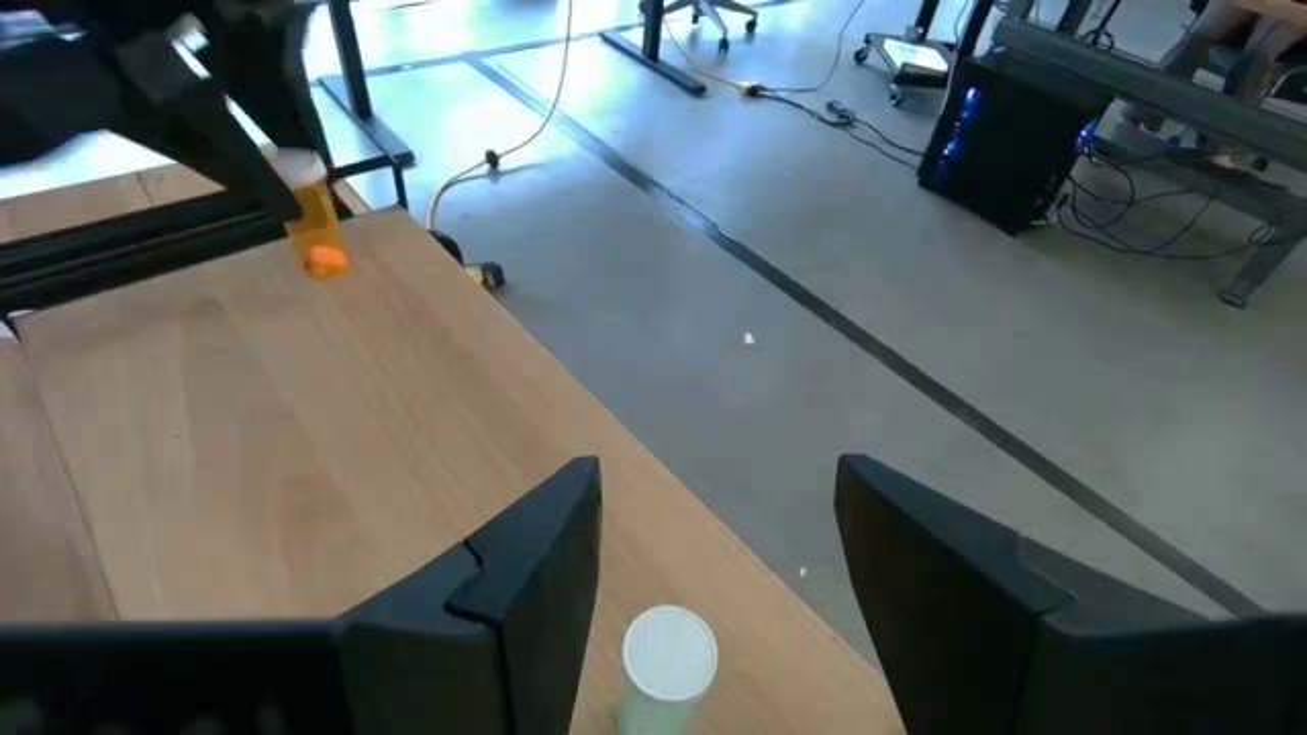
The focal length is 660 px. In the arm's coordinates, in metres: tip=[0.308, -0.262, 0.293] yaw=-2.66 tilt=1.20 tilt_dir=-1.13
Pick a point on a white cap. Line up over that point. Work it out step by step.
White cap: pixel (668, 646)
Where the gripper would land: (668, 701)
Gap right in the picture ≈ 0.000 m
Gap up in the picture ≈ 0.015 m
Picture right, in the arm's axes = (cos(yaw), sin(yaw)) = (cos(-2.66), sin(-2.66)) = (-0.886, -0.463)
Picture up, in the arm's axes = (-sin(yaw), cos(yaw)) = (0.463, -0.886)
Move = gap right × picture right + gap up × picture up = 0.000 × (-0.886, -0.463) + 0.015 × (0.463, -0.886) = (0.007, -0.013) m
Goal = tip + move = (0.308, -0.262) + (0.007, -0.013) = (0.315, -0.275) m
Length of the move = √(0.007² + (-0.013)²) = 0.015 m
Lined up before moving (within 0.02 m)? 0.015 < 0.02, so yes
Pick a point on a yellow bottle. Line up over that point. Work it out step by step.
Yellow bottle: pixel (301, 170)
Where the gripper would land: (668, 701)
Gap right in the picture ≈ -0.186 m
Gap up in the picture ≈ 0.238 m
Picture right, in the arm's axes = (cos(yaw), sin(yaw)) = (cos(-2.66), sin(-2.66)) = (-0.886, -0.463)
Picture up, in the arm's axes = (-sin(yaw), cos(yaw)) = (0.463, -0.886)
Move = gap right × picture right + gap up × picture up = -0.186 × (-0.886, -0.463) + 0.238 × (0.463, -0.886) = (0.275, -0.125) m
Goal = tip + move = (0.308, -0.262) + (0.275, -0.125) = (0.583, -0.387) m
Length of the move = √(0.275² + (-0.125)²) = 0.302 m
Lined up before moving (within 0.02 m)? 0.302 ≥ 0.02, so no
